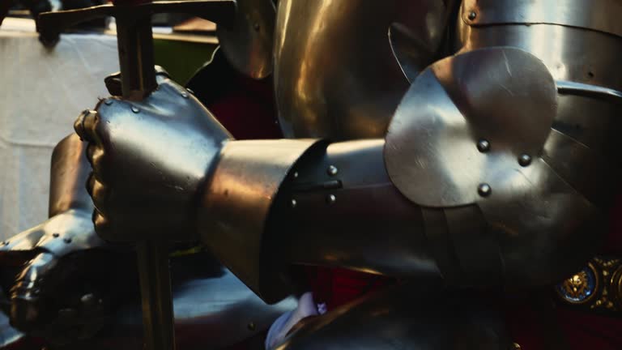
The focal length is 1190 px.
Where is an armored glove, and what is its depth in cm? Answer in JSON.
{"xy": [149, 162], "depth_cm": 98.3}
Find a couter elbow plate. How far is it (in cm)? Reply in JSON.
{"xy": [470, 128], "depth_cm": 89.7}
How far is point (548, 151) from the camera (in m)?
0.885
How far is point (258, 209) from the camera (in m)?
0.937
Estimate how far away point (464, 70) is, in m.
0.908
